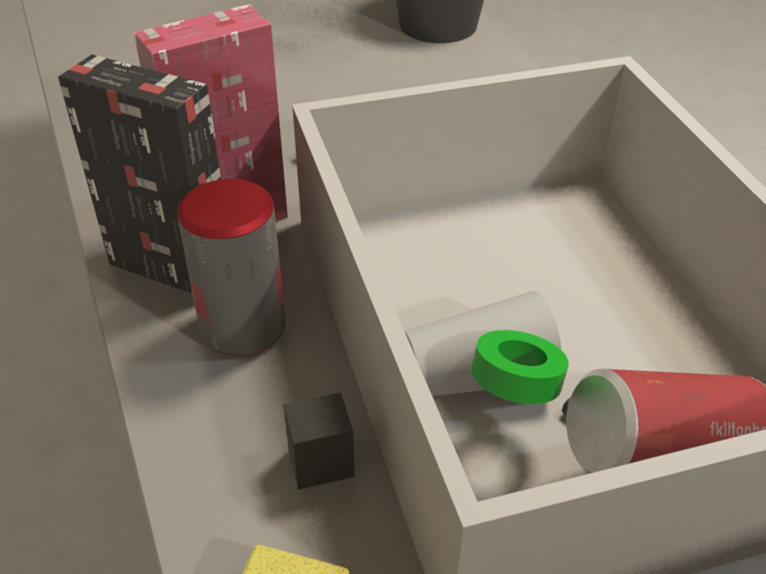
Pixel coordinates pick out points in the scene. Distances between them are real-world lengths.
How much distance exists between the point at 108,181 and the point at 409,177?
254 mm

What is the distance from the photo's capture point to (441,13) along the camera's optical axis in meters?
0.998

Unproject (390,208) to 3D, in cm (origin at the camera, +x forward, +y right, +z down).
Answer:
(78.2, 0.6, -7.1)

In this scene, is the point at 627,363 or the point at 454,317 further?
the point at 627,363

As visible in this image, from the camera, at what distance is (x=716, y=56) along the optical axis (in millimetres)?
2335

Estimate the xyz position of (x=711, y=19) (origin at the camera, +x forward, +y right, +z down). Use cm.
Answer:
(249.9, 94.0, -76.9)

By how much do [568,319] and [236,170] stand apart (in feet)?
0.970

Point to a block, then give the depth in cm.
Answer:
(319, 440), 54.3 cm

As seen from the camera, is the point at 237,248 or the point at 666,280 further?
the point at 666,280

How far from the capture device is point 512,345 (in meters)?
0.570

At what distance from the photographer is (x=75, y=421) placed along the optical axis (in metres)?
1.414

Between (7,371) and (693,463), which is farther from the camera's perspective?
(7,371)

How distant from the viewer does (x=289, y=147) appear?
2.843 feet

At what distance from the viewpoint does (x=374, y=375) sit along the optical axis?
56.8 cm

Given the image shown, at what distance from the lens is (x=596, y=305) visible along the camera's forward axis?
69.8 cm

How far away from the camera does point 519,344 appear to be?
570 millimetres

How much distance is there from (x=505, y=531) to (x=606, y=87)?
1.520 ft

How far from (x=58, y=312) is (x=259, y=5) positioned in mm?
777
